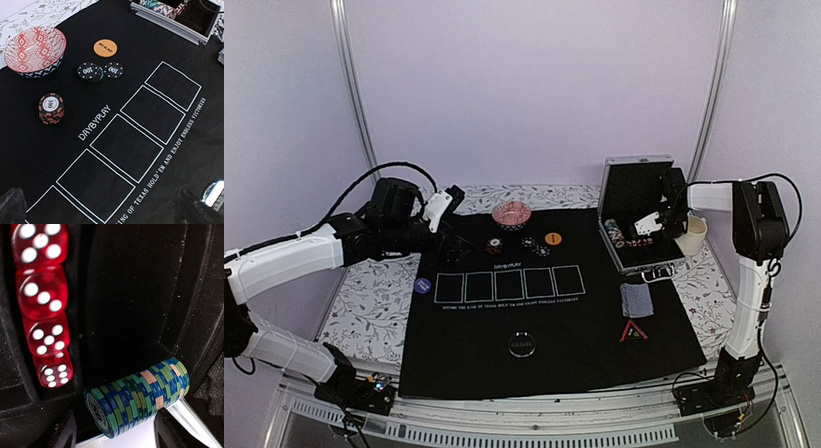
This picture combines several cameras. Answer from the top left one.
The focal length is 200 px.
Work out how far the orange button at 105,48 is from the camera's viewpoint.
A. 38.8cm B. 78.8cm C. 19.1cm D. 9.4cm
A.
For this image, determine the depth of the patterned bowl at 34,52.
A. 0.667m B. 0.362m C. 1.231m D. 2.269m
B.
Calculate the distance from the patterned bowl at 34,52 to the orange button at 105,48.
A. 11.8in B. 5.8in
B.
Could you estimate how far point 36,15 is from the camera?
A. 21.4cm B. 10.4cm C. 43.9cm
C.
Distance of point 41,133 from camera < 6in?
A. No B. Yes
A.
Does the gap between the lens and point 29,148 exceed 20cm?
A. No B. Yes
B.
